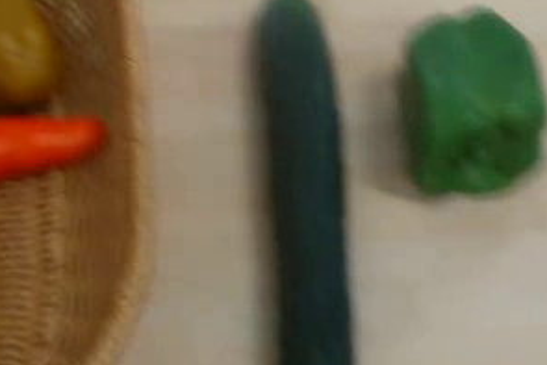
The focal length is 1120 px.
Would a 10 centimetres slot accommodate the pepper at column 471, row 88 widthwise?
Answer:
Yes
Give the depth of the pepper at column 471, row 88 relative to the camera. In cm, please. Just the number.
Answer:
53.4
